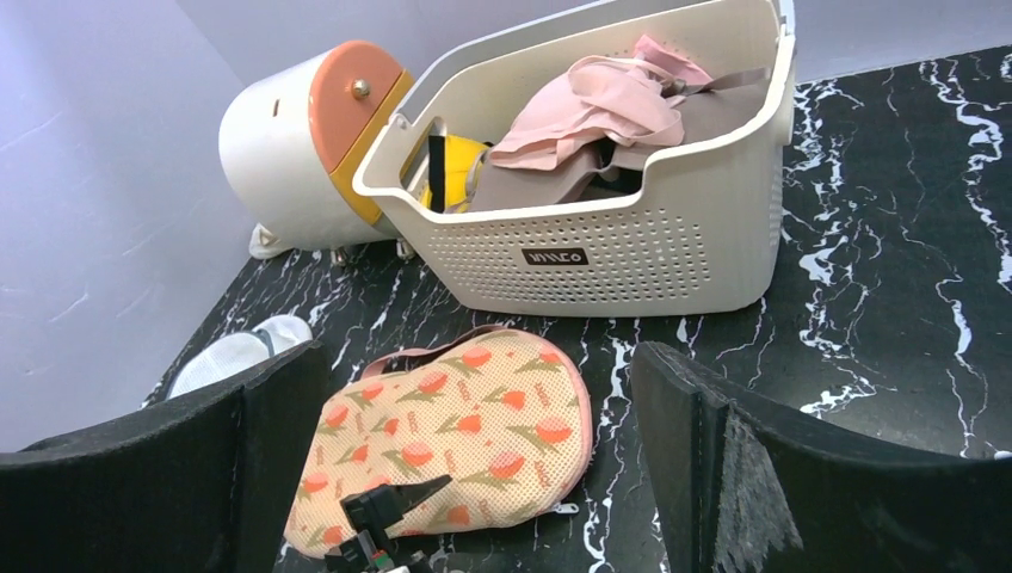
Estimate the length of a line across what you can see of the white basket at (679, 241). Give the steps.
Physical span ≈ 36.2 cm
Opposite edges: (365, 158), (781, 158)
Span in the image = 781 - 365 = 416 px
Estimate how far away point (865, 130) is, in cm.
52.9
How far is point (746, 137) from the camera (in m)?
0.310
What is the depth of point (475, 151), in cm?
59.4
